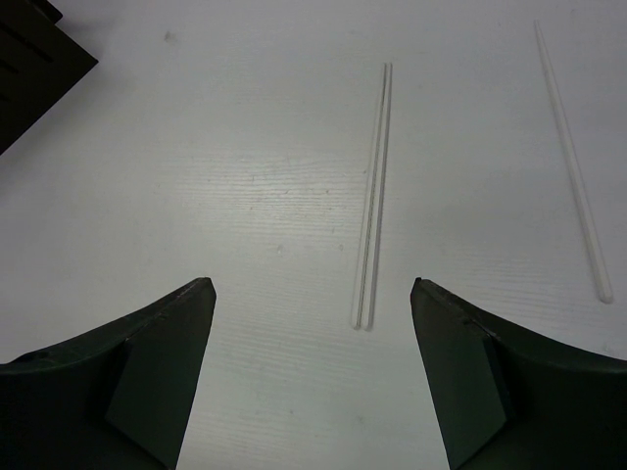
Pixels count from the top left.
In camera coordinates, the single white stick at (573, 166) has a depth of 28.3 centimetres.
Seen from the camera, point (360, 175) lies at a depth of 32.6 centimetres.
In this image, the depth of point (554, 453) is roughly 6.4 centimetres.
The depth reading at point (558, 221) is 27.9 centimetres.
